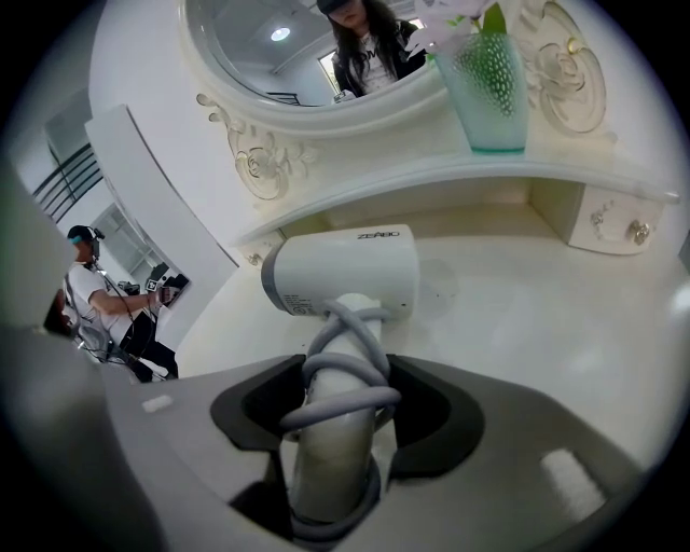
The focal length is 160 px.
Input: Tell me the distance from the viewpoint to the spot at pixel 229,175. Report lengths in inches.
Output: 13.1
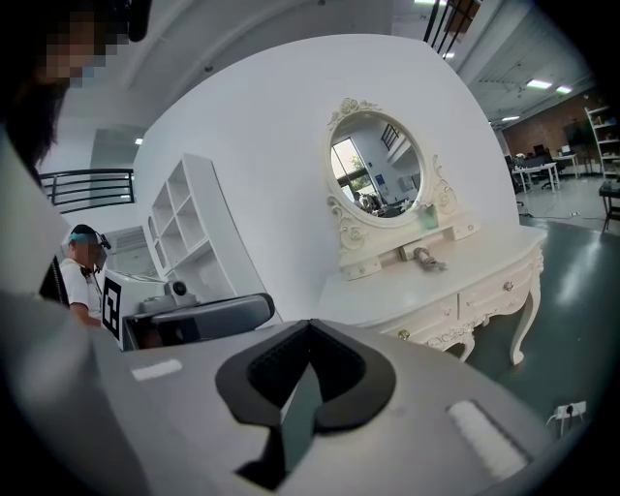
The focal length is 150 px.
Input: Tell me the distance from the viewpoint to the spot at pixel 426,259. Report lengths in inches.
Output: 17.4
